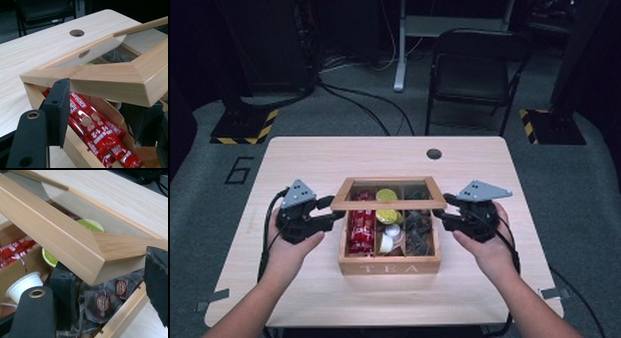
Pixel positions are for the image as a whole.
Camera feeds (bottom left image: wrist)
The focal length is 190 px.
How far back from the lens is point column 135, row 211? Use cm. 45 centimetres
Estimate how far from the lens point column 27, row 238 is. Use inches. 12 inches
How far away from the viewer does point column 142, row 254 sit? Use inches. 4 inches
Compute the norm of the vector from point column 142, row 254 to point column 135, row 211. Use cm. 37 centimetres
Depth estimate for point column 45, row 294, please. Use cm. 7 centimetres
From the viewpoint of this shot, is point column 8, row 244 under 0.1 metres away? No
